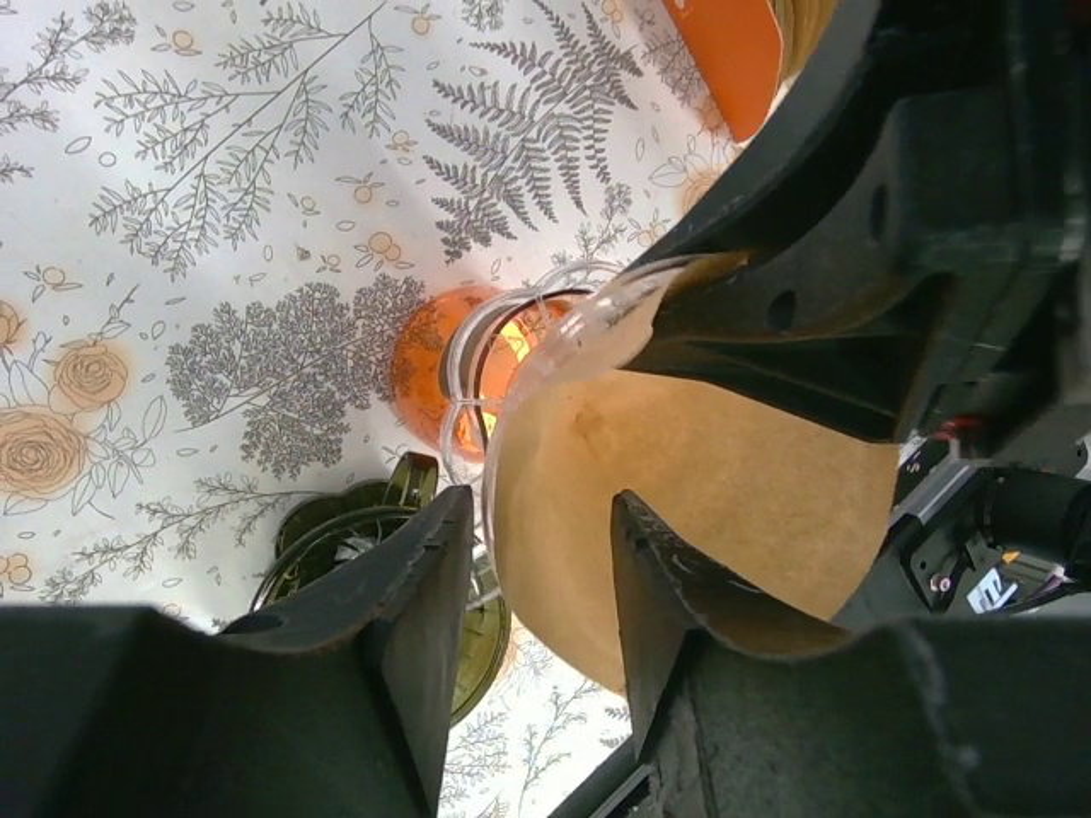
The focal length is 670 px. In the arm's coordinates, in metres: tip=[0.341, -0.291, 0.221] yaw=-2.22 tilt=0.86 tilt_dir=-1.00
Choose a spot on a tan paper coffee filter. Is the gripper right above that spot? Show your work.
Tan paper coffee filter: pixel (778, 495)
Going straight down, the gripper lands at: (539, 501)
Offset right in the image ≈ 0.061 m
Offset up in the image ≈ -0.001 m
Image right, in the arm's axes = (cos(yaw), sin(yaw)) = (cos(-2.22), sin(-2.22)) = (-0.605, -0.797)
Image up, in the arm's axes = (-sin(yaw), cos(yaw)) = (0.797, -0.605)
Move = offset right × image right + offset up × image up = 0.061 × (-0.605, -0.797) + (-0.001) × (0.797, -0.605) = (-0.038, -0.048) m
Target = tip + move = (0.341, -0.291) + (-0.038, -0.048) = (0.303, -0.339) m
Length of the move = √((-0.038)² + (-0.048)²) = 0.061 m
Lined up (within 0.02 m)? 0.061 ≥ 0.02, so no
